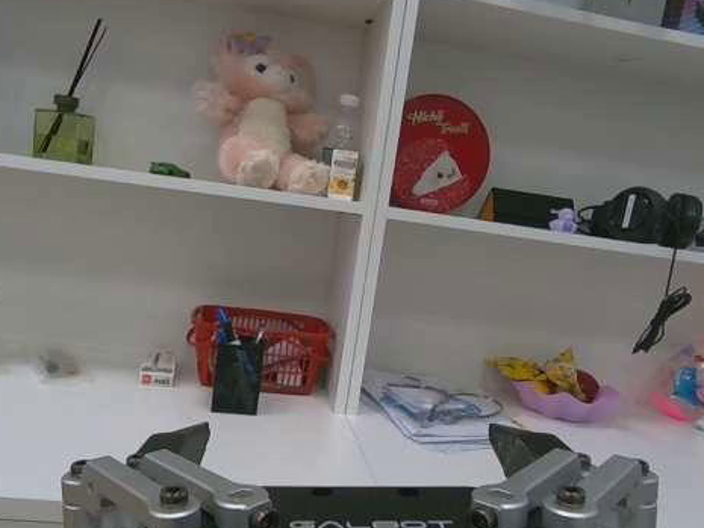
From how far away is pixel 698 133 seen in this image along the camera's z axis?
1199mm

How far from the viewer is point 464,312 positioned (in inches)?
45.71

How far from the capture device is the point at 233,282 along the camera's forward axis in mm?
1058

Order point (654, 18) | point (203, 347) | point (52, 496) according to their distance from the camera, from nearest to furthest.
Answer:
point (52, 496) → point (203, 347) → point (654, 18)

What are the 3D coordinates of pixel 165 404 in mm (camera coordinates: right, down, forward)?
(-270, 204, 831)

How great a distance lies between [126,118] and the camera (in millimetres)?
995

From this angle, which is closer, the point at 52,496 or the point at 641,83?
the point at 52,496

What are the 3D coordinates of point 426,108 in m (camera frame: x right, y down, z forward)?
(0.124, -0.264, 1.032)

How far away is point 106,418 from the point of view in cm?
74.7

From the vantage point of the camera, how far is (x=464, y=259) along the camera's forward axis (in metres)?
1.148

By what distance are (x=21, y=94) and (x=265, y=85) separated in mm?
410

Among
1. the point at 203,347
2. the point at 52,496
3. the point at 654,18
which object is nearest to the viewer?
the point at 52,496

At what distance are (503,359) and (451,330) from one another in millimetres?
111

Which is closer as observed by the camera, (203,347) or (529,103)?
(203,347)

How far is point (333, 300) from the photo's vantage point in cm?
103.9

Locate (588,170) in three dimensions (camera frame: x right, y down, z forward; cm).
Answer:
(45.1, -17.8, 117.0)

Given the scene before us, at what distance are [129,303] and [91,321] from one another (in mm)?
74

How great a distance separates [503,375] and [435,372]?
0.464 feet

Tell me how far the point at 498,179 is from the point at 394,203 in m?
0.241

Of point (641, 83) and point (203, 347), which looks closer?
point (203, 347)

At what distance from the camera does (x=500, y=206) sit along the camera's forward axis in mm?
1053

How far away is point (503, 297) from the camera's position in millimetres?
1172

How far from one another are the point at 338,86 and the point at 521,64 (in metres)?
0.345
